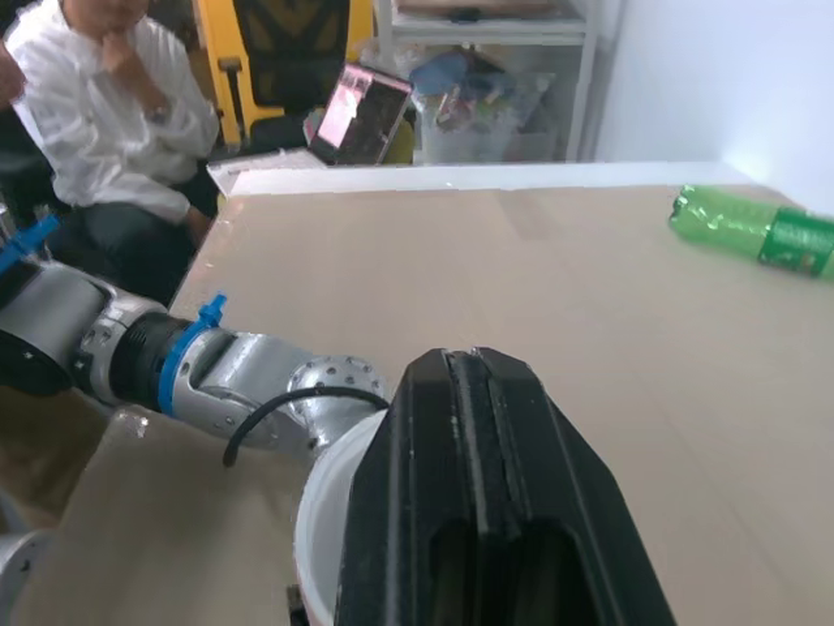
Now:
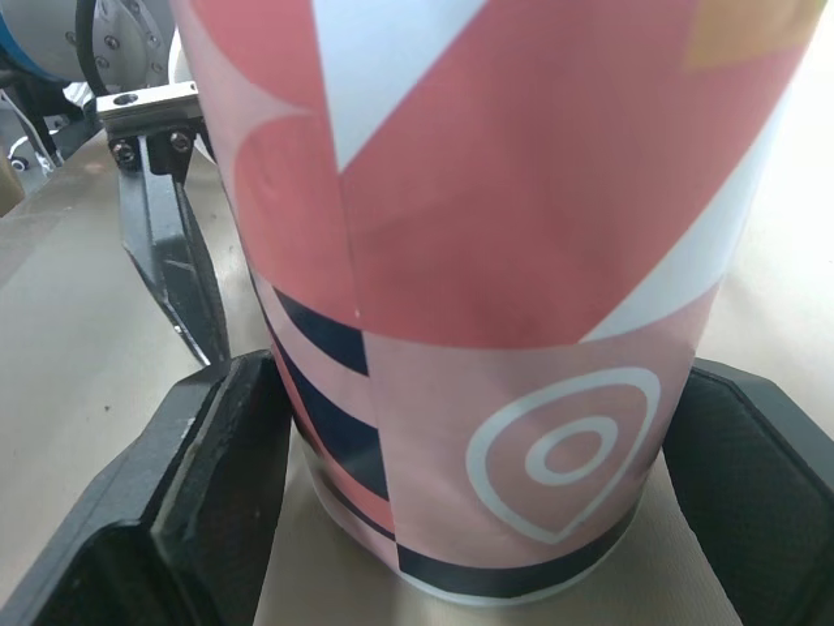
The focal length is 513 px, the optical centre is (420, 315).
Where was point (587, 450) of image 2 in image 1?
out of view
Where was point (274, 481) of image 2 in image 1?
on the gripper
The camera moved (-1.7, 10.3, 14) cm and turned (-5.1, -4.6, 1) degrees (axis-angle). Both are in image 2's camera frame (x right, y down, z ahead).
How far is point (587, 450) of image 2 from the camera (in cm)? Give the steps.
Same point in image 1: out of view, so can't triangulate
Estimated depth ~ 6.2 cm
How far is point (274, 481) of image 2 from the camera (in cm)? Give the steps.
Same point in image 1: it moves with the camera, so can't triangulate
Estimated depth ~ 8.0 cm
